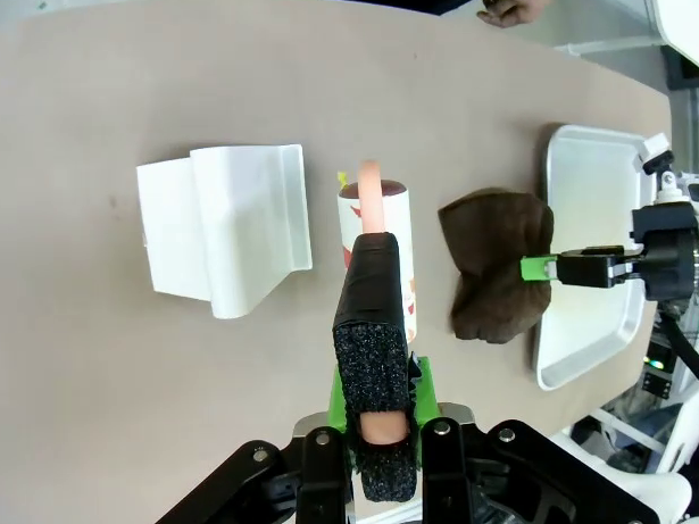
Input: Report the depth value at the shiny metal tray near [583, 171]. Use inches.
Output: 20.0 inches
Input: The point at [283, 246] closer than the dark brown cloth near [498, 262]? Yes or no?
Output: yes
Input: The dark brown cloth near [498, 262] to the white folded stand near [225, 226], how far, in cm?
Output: 28.9 centimetres
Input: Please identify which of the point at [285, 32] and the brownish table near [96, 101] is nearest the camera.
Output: the brownish table near [96, 101]
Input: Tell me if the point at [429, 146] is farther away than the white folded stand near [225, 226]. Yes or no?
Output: yes
